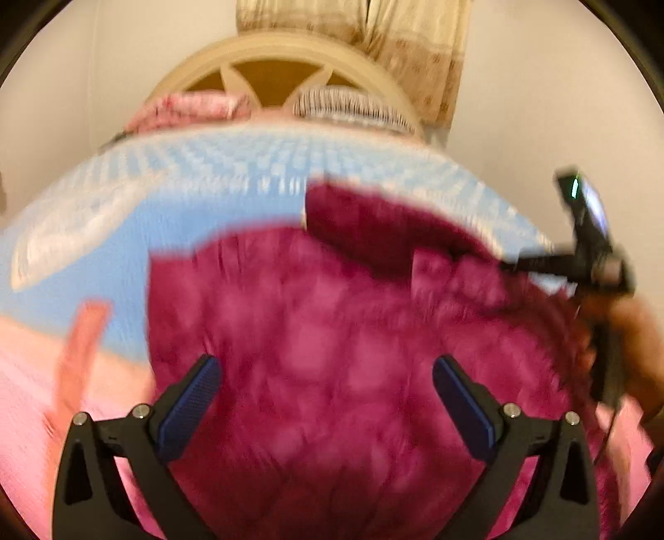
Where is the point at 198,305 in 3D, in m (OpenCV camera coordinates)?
(-0.085, 0.015, 0.157)

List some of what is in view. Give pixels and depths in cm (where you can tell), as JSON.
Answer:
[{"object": "magenta quilted puffer jacket", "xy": [340, 332], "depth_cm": 17.1}, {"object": "patterned curtain", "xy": [416, 45]}]

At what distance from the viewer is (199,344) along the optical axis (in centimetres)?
13.8

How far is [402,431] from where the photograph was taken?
0.12 meters

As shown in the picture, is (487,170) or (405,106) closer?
(405,106)

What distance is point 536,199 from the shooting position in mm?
1090

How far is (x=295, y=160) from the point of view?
0.51 m

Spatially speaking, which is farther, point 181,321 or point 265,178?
point 265,178

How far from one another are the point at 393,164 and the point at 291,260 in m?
0.54

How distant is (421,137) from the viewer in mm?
1414

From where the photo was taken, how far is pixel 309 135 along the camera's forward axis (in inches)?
29.35

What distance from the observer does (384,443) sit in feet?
0.38

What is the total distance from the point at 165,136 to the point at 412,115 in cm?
139.9

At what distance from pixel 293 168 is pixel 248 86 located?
1.18 metres

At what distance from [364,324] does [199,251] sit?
0.16m

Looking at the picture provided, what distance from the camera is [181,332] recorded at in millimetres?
141

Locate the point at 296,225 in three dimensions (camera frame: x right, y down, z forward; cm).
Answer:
(-2.9, -6.0, 25.9)

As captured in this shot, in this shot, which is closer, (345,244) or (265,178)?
(345,244)
